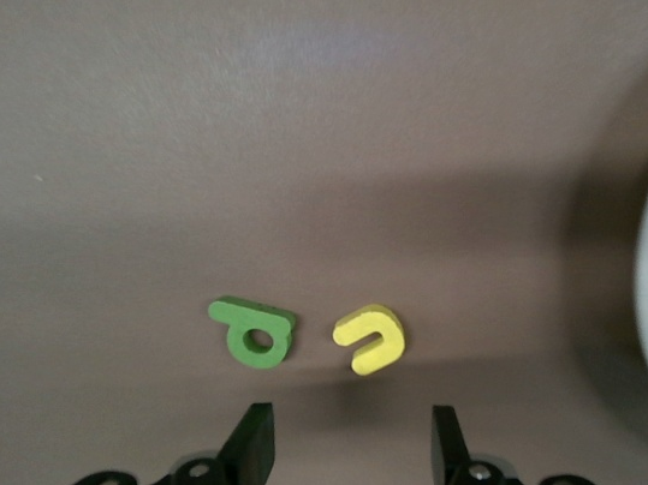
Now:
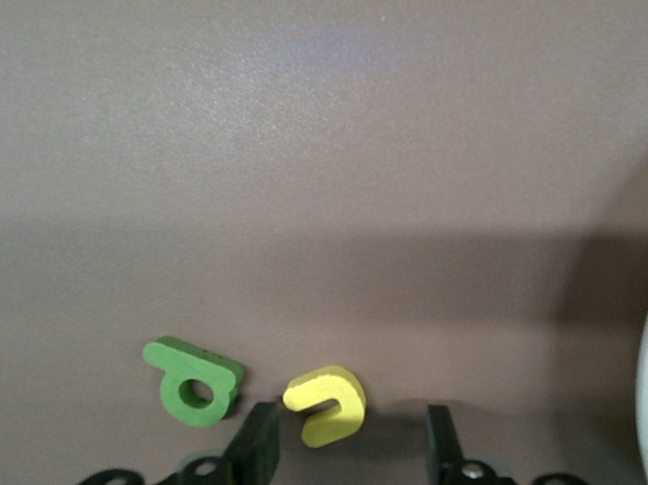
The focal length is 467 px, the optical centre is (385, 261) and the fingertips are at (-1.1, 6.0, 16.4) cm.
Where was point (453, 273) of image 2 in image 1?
[468, 211]
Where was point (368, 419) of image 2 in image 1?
[408, 345]
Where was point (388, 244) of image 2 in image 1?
[408, 192]
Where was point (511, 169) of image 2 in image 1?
[511, 113]
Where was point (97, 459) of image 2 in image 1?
[180, 407]
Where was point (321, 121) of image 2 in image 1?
[337, 89]
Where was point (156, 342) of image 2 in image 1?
[219, 301]
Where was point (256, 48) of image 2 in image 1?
[272, 29]
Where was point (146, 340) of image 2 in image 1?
[208, 300]
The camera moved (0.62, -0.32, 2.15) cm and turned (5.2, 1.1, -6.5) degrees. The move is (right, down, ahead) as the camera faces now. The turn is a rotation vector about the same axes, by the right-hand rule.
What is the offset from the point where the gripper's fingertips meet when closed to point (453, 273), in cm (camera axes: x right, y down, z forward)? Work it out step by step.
Match in image 1: (468, 211)
Lens distortion: small
Corrected for the turn = (468, 211) rotated by (-5.2, -1.1, 6.5) degrees = (461, 263)
Shift in y = 263 - 273 = -10 px
Pixels from centre = 263 - 261 = 2 px
Depth = (focal length * move down - pixels from centre * move ahead) / shift = (467 * (-0.32) - 2 * 2.15) / (-10) = (-149.44 - 4.3) / (-10) = -153.74 / (-10) = 15.4 cm
Right of the camera = (x - centre x) * depth / focal length = (453 - 385) * 15.4 / 467 = 2.2 cm
Down from the camera = (y - centre y) * depth / focal length = (273 - 261) * 15.4 / 467 = 0.4 cm
From the fingertips = (right, down, depth) - fingertips = (2.2, 0.4, 15.4) - (-1.1, 6.0, 16.4) = (3.3, -5.6, -1.0) cm
Would closing now pinch that exact spot? no
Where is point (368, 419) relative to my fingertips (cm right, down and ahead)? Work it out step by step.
Match in image 1: (408, 345)
Lens distortion: small
Corrected for the turn = (408, 345) rotated by (-5.2, -1.1, 6.5) degrees = (387, 391)
Shift in y = 391 - 419 = -28 px
Pixels from centre = 391 - 261 = 130 px
Depth = (focal length * move down - pixels from centre * move ahead) / shift = (467 * (-0.32) - 130 * 2.15) / (-28) = (-149.44 - 279.5) / (-28) = -428.94 / (-28) = 15.3 cm
Right of the camera = (x - centre x) * depth / focal length = (368 - 385) * 15.3 / 467 = -0.6 cm
Down from the camera = (y - centre y) * depth / focal length = (419 - 261) * 15.3 / 467 = 5.2 cm
From the fingertips = (right, down, depth) - fingertips = (-0.6, 5.2, 15.3) - (-1.1, 6.0, 16.4) = (0.5, -0.8, -1.1) cm
Would closing now pinch that exact spot? yes
